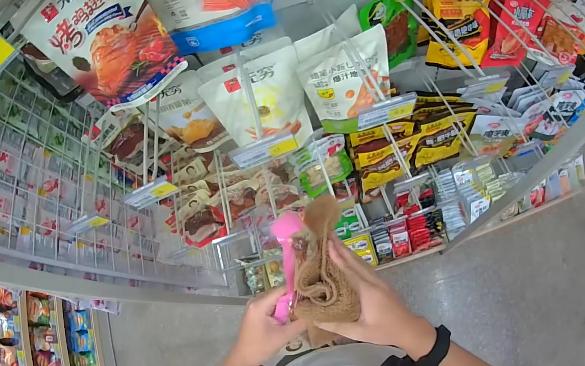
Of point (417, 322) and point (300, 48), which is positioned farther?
point (300, 48)

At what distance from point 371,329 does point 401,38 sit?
636 millimetres

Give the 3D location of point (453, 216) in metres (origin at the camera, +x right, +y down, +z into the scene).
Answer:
(0.692, 0.130, 1.195)

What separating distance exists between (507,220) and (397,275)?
638 mm

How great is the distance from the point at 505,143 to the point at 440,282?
0.84 meters

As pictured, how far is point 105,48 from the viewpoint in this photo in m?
0.34

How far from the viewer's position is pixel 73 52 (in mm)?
329

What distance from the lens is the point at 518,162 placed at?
4.102 feet

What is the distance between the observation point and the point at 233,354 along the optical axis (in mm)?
361

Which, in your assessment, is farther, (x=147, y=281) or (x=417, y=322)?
(x=147, y=281)

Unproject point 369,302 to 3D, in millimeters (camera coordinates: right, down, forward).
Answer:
(92, 140, 341)

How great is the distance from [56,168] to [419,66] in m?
0.94

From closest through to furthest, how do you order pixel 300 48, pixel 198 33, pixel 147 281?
pixel 198 33 < pixel 300 48 < pixel 147 281

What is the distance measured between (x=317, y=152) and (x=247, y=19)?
0.41m

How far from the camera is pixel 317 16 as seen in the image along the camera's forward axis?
1.854 feet

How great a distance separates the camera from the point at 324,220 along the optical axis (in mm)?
392

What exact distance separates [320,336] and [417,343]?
0.406 feet

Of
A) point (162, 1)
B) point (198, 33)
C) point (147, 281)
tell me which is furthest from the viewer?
point (147, 281)

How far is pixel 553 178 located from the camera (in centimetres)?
117.4

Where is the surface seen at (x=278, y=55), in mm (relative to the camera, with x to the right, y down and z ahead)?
(-24, -221, 505)

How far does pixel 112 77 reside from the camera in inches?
14.96

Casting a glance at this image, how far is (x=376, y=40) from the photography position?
1.596ft

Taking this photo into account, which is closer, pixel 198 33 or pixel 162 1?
pixel 162 1
